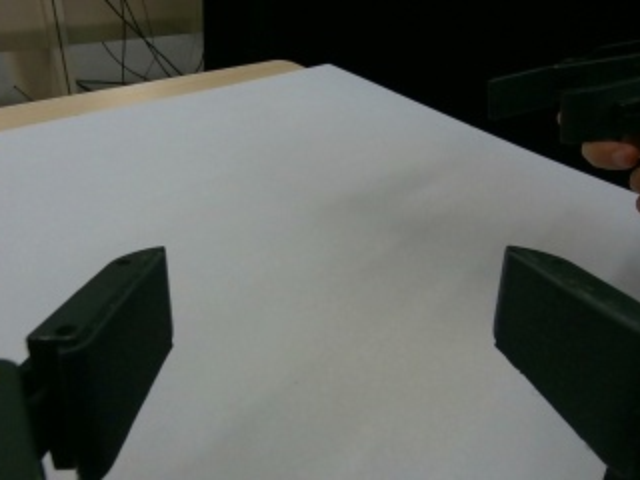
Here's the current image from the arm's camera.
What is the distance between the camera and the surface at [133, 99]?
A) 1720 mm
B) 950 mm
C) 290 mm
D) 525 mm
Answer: D
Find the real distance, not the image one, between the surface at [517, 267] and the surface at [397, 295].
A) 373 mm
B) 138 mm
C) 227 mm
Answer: C
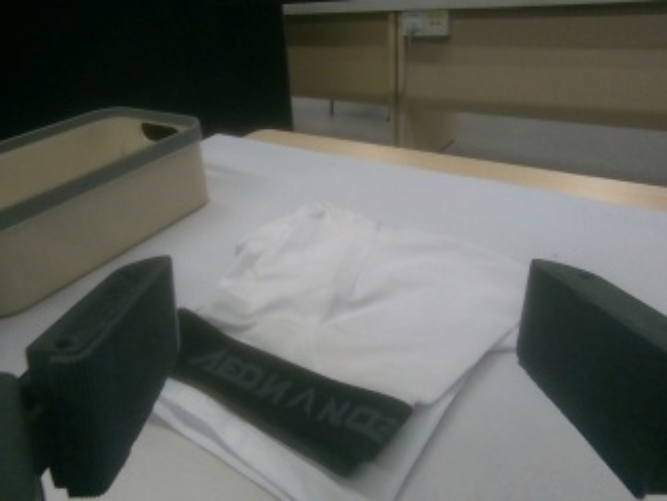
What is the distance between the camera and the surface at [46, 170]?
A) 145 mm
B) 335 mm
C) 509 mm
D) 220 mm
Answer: C
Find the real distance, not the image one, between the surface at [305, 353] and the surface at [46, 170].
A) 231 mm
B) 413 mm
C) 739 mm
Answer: B
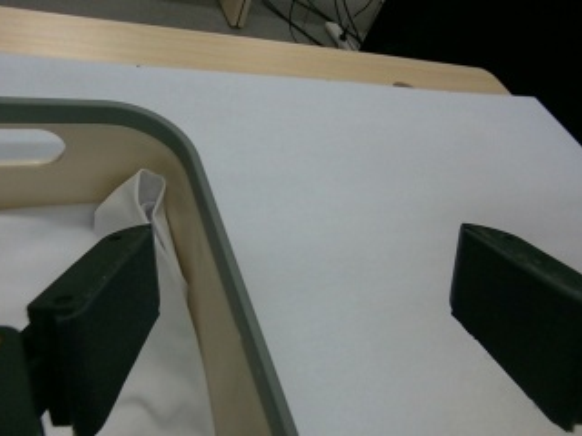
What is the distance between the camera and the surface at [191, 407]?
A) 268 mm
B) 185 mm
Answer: B
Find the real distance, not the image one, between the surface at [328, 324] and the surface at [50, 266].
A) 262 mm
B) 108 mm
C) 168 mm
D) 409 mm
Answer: C
